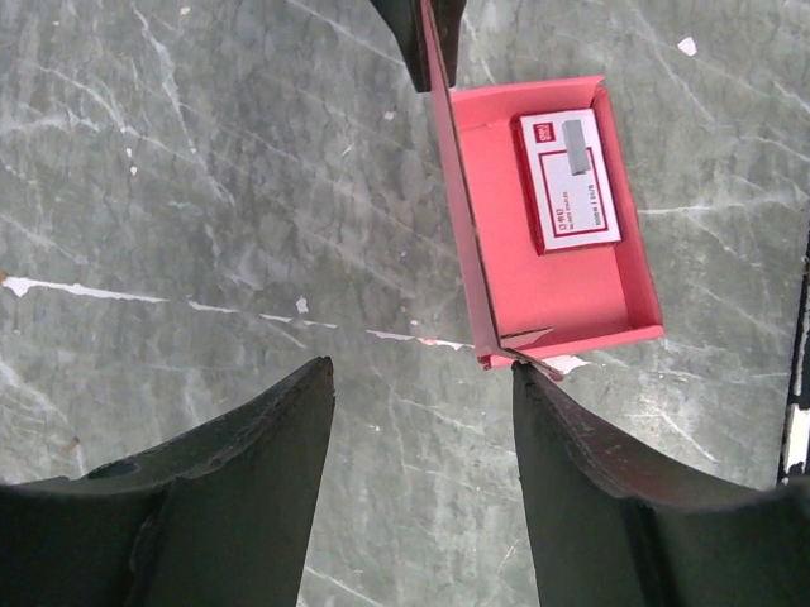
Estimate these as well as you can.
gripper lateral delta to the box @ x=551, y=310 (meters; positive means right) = +0.06
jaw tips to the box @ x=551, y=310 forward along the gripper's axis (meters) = 0.09
